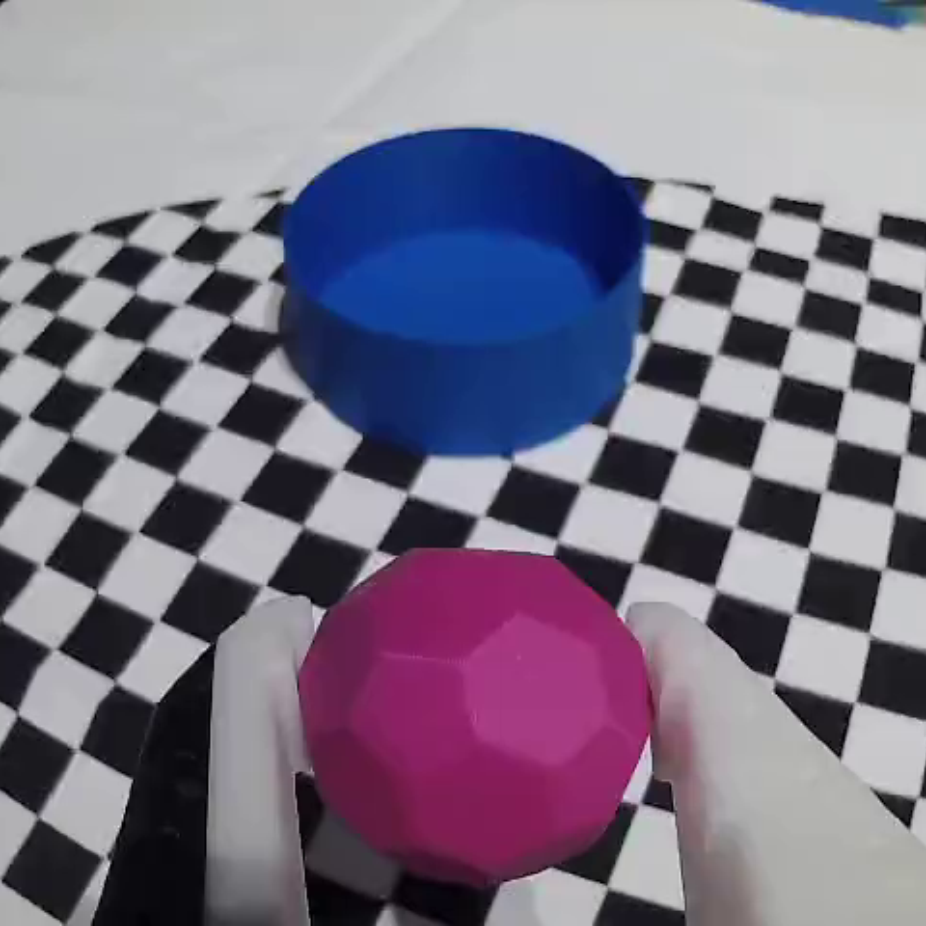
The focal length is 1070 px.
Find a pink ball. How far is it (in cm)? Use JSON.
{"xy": [477, 695], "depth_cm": 9.6}
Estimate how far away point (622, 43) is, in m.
0.440
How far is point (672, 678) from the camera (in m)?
0.103
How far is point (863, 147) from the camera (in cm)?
38.6
